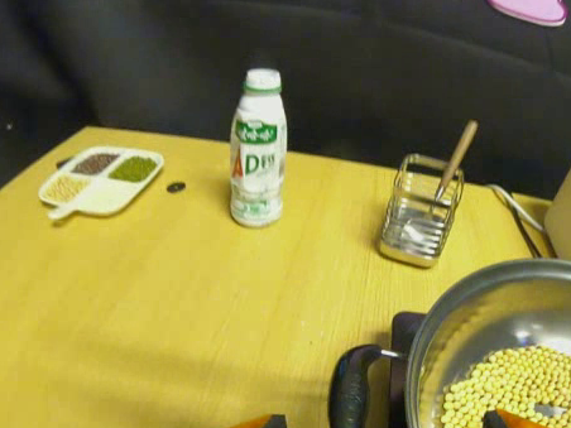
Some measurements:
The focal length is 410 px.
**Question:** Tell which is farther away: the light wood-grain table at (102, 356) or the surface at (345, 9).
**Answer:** surface at (345, 9)

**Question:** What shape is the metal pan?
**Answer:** Round

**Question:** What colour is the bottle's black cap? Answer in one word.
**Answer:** White

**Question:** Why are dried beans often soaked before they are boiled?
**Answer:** To shorten the cooking time

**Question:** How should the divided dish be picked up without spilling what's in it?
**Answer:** Grip it gently by the edge or handle and keep it level as you lift.

